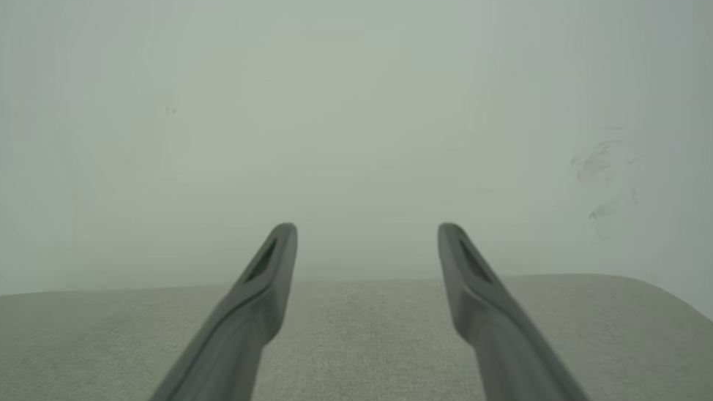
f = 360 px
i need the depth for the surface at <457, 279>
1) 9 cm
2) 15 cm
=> 1)
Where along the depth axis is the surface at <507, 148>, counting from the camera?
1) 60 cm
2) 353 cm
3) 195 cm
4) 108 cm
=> 1)
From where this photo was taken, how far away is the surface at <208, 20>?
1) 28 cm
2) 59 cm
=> 2)
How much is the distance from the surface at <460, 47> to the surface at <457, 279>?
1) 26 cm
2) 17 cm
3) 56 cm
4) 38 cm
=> 3)
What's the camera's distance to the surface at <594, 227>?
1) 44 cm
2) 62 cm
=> 2)
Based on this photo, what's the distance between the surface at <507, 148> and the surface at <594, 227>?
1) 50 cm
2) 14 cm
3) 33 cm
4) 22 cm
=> 4)
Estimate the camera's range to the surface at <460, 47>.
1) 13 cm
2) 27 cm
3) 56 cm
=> 3)
